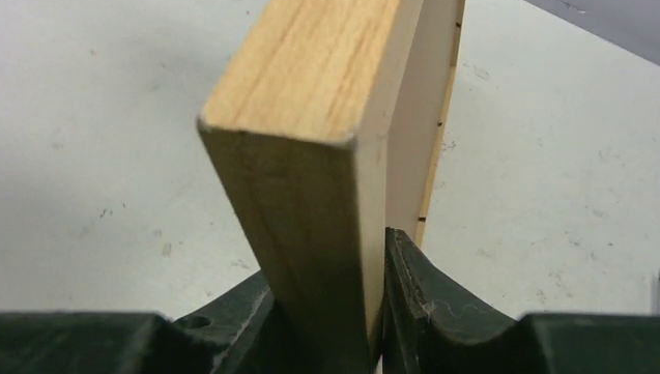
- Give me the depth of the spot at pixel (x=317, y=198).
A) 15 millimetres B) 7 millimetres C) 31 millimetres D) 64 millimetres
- D)
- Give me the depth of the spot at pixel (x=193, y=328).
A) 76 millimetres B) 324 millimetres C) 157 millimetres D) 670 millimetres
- A)
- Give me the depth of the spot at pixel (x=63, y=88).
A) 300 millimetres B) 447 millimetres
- B)
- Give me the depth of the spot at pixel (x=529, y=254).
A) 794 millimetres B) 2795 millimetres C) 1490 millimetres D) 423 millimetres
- D)
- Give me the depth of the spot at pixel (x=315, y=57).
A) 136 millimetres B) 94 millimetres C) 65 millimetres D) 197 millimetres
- C)
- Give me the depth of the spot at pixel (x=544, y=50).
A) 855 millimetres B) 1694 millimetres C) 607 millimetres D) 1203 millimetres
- C)
